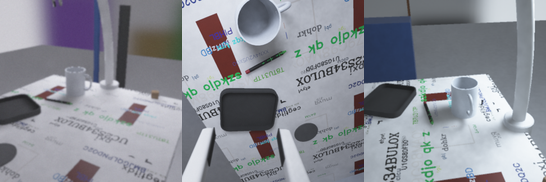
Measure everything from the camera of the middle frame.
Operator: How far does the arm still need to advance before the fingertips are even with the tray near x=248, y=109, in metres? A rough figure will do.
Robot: ~0.32 metres
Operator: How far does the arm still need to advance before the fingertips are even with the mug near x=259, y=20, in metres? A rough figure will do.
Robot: ~0.36 metres
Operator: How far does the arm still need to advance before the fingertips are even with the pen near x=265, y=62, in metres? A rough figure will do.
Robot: ~0.34 metres
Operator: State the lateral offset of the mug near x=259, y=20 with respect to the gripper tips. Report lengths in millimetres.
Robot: 29 millimetres right
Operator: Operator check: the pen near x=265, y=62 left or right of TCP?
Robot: right
